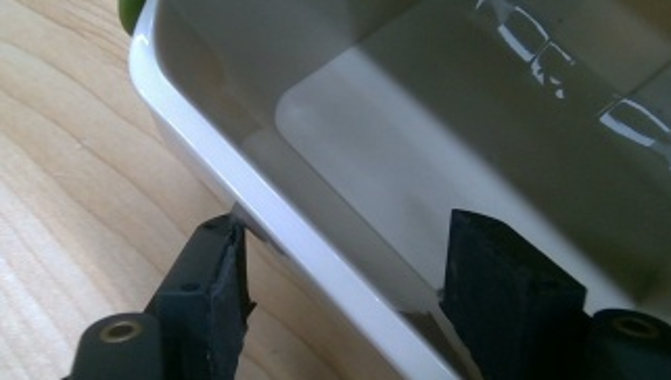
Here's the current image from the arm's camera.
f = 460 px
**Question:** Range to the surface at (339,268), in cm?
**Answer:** 6.5 cm

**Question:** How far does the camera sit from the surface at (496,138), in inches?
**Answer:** 6.5 in

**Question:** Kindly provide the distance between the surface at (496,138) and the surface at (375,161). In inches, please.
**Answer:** 1.9 in

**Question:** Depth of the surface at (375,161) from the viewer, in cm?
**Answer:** 14.8 cm

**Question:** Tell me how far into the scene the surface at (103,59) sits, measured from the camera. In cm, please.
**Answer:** 16.2 cm

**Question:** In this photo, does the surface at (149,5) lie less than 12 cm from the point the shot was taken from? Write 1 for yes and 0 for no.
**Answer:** 1

